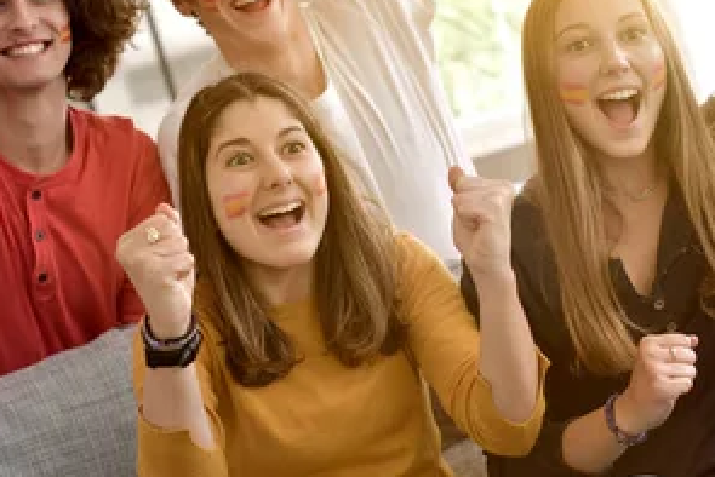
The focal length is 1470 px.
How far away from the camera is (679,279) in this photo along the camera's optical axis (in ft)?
3.98

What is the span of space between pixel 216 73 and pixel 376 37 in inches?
6.7

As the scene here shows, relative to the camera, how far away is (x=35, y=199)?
4.86ft

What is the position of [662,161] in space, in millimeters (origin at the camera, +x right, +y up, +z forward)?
(267, 68, 1272)

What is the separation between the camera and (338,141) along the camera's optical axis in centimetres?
144

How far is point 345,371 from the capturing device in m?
1.24

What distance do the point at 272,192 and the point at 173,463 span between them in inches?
10.0

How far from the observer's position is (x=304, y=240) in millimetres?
1221

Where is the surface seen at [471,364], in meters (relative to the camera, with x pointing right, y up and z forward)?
(0.09, -0.10, 1.17)

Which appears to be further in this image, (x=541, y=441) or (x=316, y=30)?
(x=316, y=30)

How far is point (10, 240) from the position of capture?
1.49 meters

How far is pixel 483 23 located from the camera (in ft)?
13.6

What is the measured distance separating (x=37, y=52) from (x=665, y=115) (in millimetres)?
630

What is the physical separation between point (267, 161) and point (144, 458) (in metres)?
0.27

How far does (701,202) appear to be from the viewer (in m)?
1.20

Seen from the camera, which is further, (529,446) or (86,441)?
(86,441)

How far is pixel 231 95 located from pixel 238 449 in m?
0.31

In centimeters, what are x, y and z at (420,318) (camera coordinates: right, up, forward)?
(5, -7, 124)

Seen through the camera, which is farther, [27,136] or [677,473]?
[27,136]

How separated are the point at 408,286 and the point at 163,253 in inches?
12.0

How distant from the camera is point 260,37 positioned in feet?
4.77
